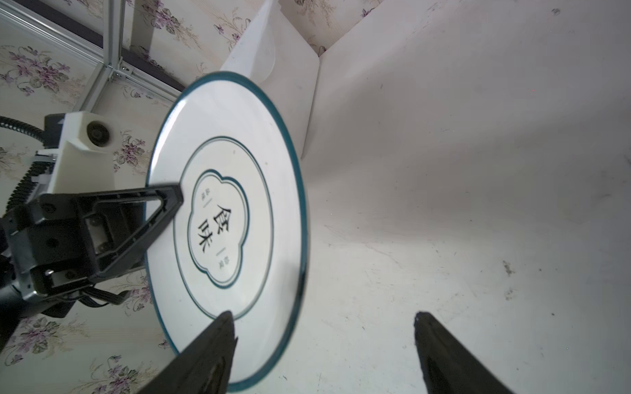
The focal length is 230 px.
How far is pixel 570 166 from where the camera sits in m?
0.163

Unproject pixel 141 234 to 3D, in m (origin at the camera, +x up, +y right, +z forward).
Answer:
(-0.028, -0.140, 0.189)

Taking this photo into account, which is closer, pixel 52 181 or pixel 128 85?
pixel 52 181

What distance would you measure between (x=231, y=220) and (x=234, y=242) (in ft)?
0.045

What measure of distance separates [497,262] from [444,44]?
0.250 m

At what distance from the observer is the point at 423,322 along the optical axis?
87 mm

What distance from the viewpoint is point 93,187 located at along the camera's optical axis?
0.207 meters

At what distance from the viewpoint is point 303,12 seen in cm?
49.2

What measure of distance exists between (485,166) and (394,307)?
155 millimetres

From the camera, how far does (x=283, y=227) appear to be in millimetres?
109

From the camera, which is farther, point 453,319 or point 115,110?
point 115,110

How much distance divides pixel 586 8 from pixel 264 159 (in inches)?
11.50

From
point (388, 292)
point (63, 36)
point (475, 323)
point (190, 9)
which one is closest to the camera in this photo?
point (475, 323)

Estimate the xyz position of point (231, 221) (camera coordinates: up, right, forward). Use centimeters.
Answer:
(-1.4, -5.3, 14.7)

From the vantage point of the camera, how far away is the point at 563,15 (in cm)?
19.3

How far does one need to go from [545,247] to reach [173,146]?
29.2 centimetres

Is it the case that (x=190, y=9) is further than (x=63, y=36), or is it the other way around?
(x=63, y=36)

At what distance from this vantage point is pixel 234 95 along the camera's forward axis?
0.134 m

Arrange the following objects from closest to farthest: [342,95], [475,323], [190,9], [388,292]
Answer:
[475,323]
[388,292]
[342,95]
[190,9]

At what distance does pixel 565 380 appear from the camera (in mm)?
139

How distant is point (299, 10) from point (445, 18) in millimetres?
330

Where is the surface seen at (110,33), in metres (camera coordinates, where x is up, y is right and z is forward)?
(0.369, -0.492, 0.560)

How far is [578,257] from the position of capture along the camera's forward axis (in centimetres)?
14.8
